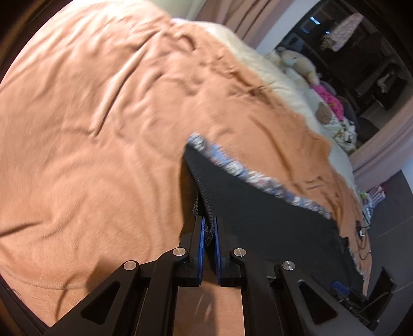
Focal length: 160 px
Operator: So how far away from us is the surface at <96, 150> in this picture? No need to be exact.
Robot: That's 165 mm.
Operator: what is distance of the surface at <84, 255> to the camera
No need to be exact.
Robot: Approximately 108 mm.
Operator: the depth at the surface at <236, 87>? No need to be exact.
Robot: 401 mm or so.
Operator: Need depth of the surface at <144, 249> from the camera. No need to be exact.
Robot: 146 mm.
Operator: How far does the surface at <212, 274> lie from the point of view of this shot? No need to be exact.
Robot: Somewhere near 163 mm.
